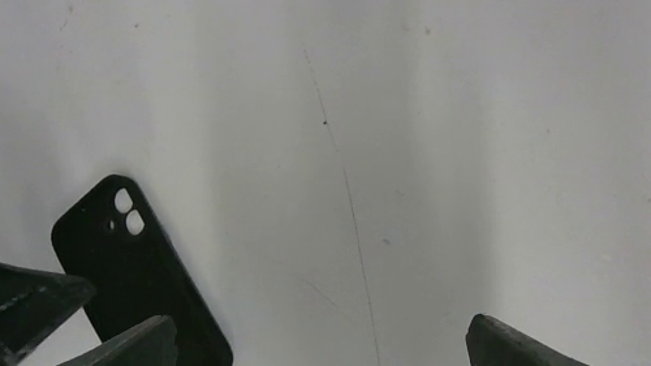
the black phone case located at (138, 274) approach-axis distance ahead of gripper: 12.4 centimetres.
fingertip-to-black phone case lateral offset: Left: 11.7 centimetres.
